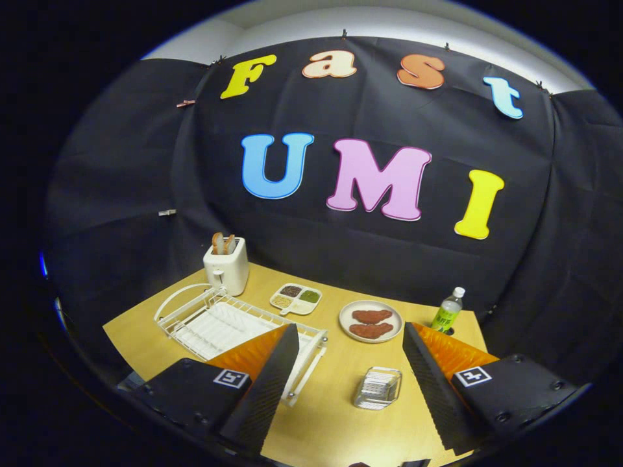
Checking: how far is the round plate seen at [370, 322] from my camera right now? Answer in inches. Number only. 22.0
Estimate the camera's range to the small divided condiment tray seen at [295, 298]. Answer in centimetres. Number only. 67.4
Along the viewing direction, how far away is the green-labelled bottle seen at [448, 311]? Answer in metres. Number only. 0.435
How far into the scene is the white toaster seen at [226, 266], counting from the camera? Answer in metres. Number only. 0.621
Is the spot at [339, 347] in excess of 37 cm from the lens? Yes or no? Yes.
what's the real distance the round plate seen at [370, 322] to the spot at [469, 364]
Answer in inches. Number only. 21.9
